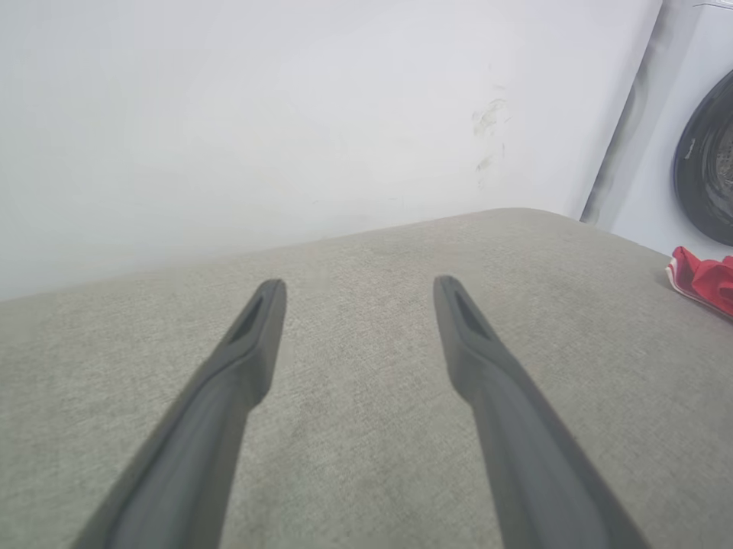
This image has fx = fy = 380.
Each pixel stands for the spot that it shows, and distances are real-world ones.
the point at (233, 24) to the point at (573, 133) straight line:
76.4 centimetres
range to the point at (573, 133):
83.8 centimetres
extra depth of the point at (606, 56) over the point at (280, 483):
61.0 centimetres
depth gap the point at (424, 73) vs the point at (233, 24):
16.1 centimetres
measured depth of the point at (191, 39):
40.3 centimetres
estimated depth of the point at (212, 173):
48.1 centimetres
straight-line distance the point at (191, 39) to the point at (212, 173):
15.2 centimetres
